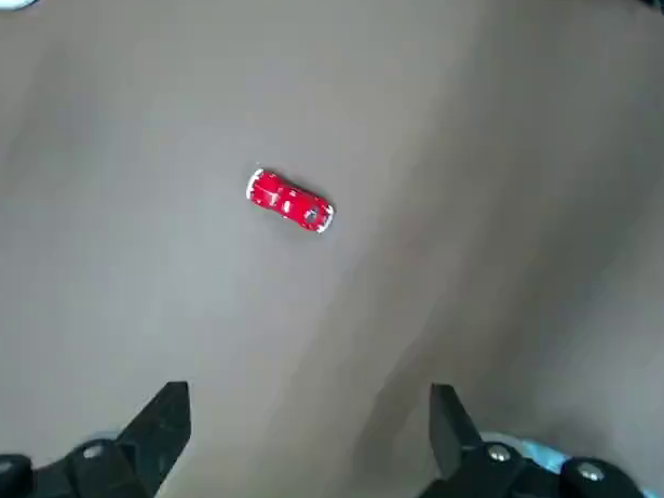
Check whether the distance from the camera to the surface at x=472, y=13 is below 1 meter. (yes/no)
Yes.
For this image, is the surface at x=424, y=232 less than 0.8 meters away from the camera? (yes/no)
Yes.
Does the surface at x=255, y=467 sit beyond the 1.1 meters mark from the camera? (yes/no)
No.
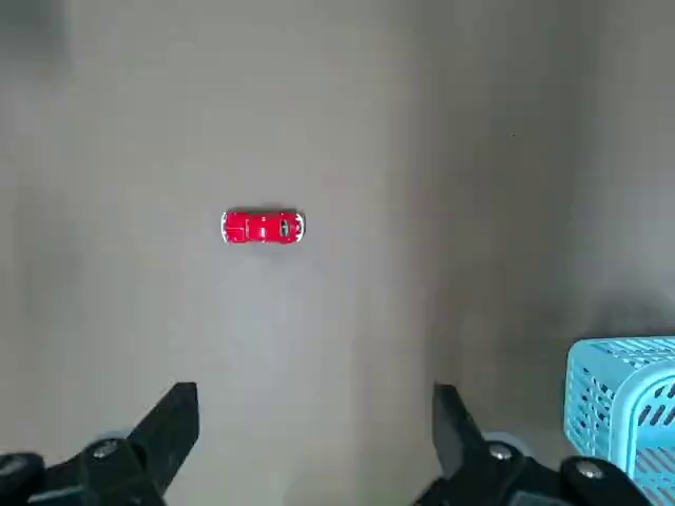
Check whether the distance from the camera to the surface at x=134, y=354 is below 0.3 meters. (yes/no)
No.
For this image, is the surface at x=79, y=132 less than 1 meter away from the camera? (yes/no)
Yes.
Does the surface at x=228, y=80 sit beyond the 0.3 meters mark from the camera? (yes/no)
Yes.
